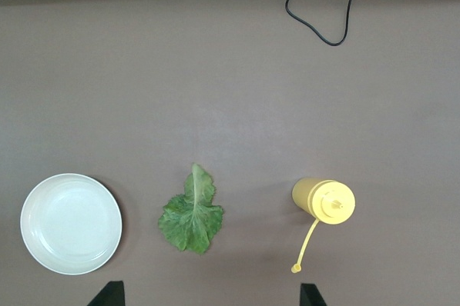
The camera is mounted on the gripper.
**To nest the yellow squeeze bottle at column 327, row 200 onto the green lettuce leaf, which horizontal direction must the yellow squeeze bottle at column 327, row 200 move as the camera sees it: right or left?**
left

**If this photo were flipped left to right, would the green lettuce leaf appear to the left or right of the yellow squeeze bottle at column 327, row 200?**
right

